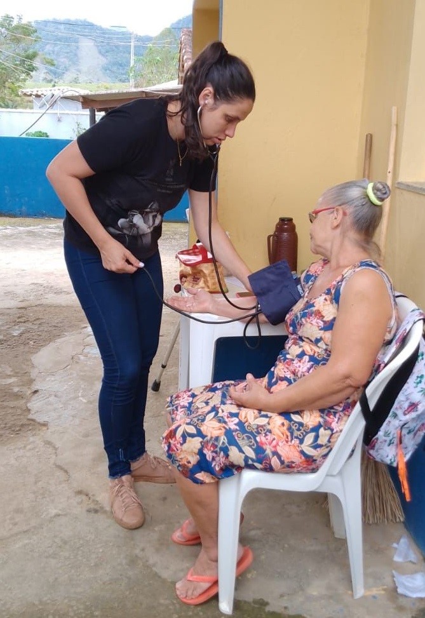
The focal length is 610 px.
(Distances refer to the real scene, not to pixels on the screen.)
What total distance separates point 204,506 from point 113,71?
7825 centimetres

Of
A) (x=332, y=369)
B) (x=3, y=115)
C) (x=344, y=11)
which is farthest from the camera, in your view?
(x=3, y=115)

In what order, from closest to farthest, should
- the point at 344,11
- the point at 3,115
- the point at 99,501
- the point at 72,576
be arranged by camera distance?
the point at 72,576, the point at 99,501, the point at 344,11, the point at 3,115

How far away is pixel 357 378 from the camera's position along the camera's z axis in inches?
61.1

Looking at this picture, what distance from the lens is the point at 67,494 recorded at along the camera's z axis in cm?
232

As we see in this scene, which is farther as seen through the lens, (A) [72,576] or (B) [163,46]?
(B) [163,46]

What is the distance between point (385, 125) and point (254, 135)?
65 cm

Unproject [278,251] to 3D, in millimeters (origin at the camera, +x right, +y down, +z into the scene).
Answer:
(311, -272, 2875)

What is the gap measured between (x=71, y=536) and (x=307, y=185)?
6.24 ft

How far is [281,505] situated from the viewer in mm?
2266

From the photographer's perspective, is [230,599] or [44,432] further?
[44,432]

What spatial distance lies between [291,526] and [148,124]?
143cm

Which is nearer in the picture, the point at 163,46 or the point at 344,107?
the point at 344,107

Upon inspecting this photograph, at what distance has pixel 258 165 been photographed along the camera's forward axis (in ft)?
9.71

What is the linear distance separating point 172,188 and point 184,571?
1212 mm

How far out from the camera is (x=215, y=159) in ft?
6.72

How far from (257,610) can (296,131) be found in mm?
2097

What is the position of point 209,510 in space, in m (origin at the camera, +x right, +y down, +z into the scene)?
(-0.01, 0.57, 1.71)

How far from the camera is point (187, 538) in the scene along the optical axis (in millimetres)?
2016

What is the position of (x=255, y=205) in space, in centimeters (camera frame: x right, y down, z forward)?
(21, -51, 301)

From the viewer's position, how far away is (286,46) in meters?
2.83

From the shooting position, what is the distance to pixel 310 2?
9.16 feet

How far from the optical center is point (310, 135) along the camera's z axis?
293 cm
